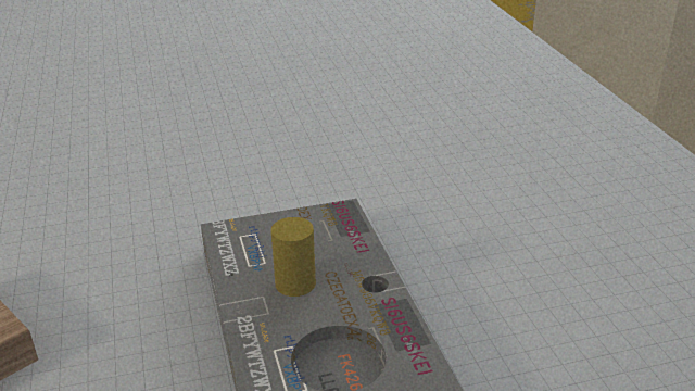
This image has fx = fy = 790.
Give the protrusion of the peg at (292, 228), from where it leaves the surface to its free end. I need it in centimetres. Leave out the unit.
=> 2.6
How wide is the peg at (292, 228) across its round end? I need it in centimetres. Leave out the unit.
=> 1.6
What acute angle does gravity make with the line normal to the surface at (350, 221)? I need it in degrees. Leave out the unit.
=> 0
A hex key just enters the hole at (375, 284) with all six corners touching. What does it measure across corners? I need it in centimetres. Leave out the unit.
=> 1.1
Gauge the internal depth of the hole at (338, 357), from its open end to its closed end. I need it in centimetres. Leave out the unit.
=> 0.6
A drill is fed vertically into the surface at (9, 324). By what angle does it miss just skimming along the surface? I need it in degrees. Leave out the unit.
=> 90
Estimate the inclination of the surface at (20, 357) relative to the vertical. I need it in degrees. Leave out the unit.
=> 0
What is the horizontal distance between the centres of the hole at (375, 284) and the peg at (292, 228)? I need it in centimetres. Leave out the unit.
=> 3.1
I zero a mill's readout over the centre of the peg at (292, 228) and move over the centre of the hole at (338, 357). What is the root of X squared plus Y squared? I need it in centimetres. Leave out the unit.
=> 4.5
